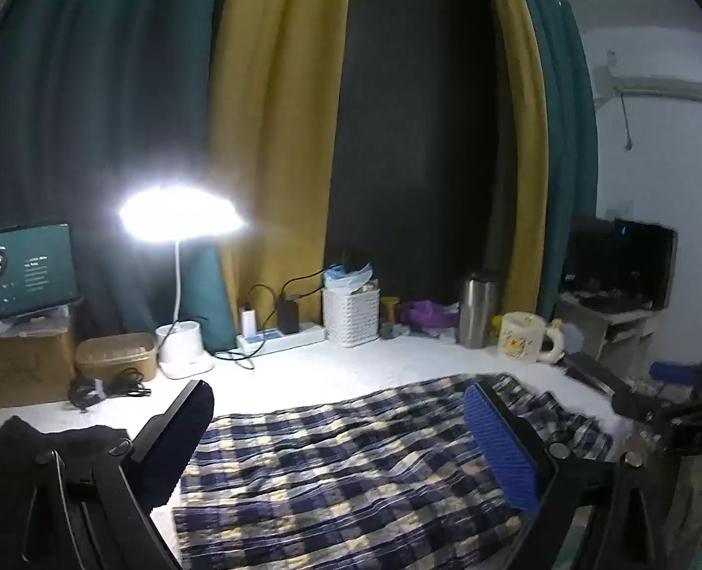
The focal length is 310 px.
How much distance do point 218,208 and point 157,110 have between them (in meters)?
0.228

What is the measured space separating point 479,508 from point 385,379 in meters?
0.322

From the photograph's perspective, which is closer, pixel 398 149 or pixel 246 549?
pixel 246 549

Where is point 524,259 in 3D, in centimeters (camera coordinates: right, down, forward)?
(53.4, -8.1, 82.8)

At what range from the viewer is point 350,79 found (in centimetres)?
67.7

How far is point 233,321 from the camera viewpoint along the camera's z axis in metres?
0.596

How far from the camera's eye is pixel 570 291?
3.896 feet

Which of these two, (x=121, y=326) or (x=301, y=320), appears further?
(x=301, y=320)

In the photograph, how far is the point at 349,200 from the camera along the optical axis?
74.4 centimetres

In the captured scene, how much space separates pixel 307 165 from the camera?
57.1 centimetres

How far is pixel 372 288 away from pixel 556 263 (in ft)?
2.417

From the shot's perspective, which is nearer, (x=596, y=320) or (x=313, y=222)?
(x=313, y=222)

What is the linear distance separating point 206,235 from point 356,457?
0.407 m

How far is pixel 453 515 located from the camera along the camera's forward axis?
0.191 meters

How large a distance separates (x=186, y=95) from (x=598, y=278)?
1.881 metres

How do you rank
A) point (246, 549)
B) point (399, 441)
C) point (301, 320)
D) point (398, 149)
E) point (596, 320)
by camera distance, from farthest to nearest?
point (596, 320), point (398, 149), point (301, 320), point (399, 441), point (246, 549)

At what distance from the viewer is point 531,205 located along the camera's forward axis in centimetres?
78.3

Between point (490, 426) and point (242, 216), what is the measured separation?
573 millimetres

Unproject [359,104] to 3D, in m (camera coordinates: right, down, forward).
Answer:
(0.026, -0.480, 0.704)

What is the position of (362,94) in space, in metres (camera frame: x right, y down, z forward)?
(0.035, -0.511, 0.702)

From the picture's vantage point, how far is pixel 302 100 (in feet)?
1.706

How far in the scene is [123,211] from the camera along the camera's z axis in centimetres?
32.6

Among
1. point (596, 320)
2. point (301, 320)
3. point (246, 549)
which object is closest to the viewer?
point (246, 549)
